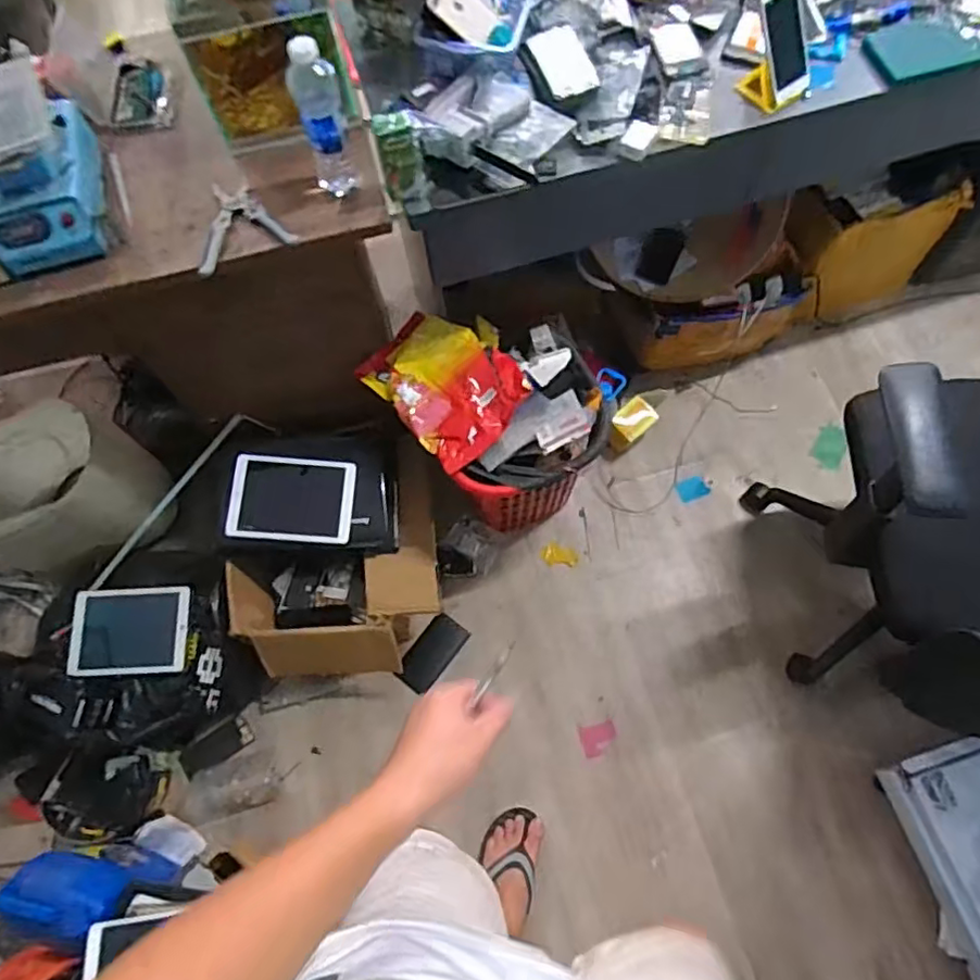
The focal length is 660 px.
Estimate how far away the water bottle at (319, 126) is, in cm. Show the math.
Edges: (297, 35), (349, 194)
Real size across the view ≈ 22.7 cm
Size in the image = √((349 − 297)² + (194 − 35)²) = 167 px
Depth = focal length × real size / size in the image = 660 × 22.7 / 167 = 89.7 cm
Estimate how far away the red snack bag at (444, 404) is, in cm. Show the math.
Edges: (399, 330), (500, 436)
Real size across the view ≈ 27.3 cm
Size in the image = √((500 − 399)² + (436 − 330)²) = 146 px
Depth = focal length × real size / size in the image = 660 × 27.3 / 146 = 123.4 cm
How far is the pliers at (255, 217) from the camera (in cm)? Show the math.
Edges: (206, 240), (300, 239)
Real size across the view ≈ 13.7 cm
Size in the image = √((300 − 206)² + (240 − 239)²) = 94 px
Depth = focal length × real size / size in the image = 660 × 13.7 / 94 = 96.2 cm
